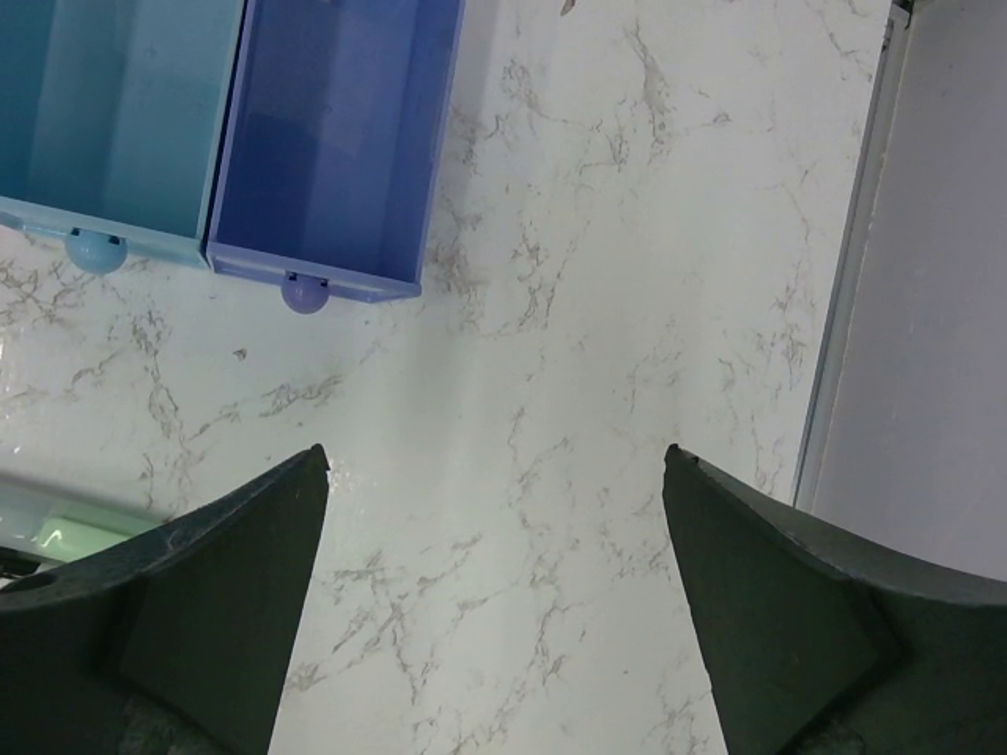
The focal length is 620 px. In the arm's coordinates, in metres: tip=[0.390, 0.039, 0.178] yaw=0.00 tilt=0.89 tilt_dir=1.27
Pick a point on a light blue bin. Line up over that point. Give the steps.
Light blue bin: at (114, 85)
Spot straight below the gripper: (378, 413)
Offset right in the image ≈ -0.109 m
Offset up in the image ≈ 0.140 m
Image right, in the arm's axes = (cos(yaw), sin(yaw)) = (cos(0.00), sin(0.00)) = (1.000, 0.000)
Image up, in the arm's axes = (-sin(yaw), cos(yaw)) = (0.000, 1.000)
Move = offset right × image right + offset up × image up = -0.109 × (1.000, 0.000) + 0.140 × (0.000, 1.000) = (-0.109, 0.140) m
Goal = tip + move = (0.390, 0.039) + (-0.109, 0.140) = (0.281, 0.179) m
Length of the move = √((-0.109)² + 0.140²) = 0.177 m
Lined up before the move (within 0.02 m)? 0.177 ≥ 0.02, so no
